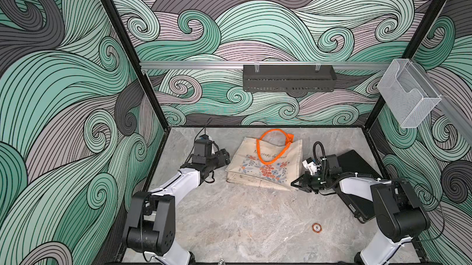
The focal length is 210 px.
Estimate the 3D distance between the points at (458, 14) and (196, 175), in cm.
102.1
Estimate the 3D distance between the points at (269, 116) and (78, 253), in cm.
98.9
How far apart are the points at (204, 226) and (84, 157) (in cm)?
49.1
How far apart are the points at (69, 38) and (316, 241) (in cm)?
108.2
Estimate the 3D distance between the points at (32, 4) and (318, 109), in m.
1.146
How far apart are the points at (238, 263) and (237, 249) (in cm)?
4.7
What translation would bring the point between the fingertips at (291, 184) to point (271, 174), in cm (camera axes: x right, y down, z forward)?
-8.4, -3.6, 4.9
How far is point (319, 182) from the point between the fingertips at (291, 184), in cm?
14.3
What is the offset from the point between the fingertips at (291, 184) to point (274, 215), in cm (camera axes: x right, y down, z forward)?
-7.8, 12.5, -2.9
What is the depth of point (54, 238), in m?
0.590
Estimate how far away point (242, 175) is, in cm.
97.0
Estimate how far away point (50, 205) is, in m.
0.583
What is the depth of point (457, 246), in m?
0.725
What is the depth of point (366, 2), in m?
0.802
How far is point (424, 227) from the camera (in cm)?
48.7
